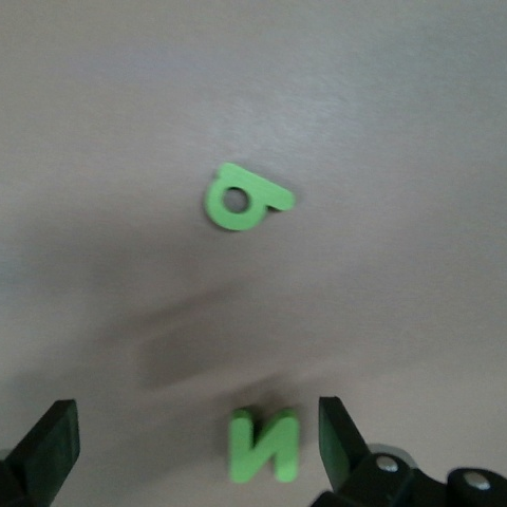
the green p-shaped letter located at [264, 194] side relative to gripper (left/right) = right
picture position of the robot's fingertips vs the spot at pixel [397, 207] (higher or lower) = lower
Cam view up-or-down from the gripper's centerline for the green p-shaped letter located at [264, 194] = up
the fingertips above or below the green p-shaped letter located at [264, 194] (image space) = below
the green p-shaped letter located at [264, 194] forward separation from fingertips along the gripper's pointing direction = 7 mm
